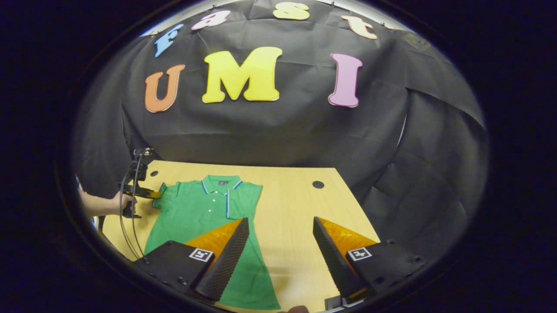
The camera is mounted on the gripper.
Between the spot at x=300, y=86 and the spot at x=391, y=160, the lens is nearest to the spot at x=300, y=86.
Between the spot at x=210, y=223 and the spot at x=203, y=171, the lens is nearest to the spot at x=210, y=223.
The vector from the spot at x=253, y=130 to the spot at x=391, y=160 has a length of 80.3 centimetres.
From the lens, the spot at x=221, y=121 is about 57.6 centimetres away.
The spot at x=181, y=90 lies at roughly 47.6 centimetres from the camera.
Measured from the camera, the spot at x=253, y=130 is 60.7 centimetres away.
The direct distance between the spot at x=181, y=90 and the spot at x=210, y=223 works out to 68.0 centimetres.
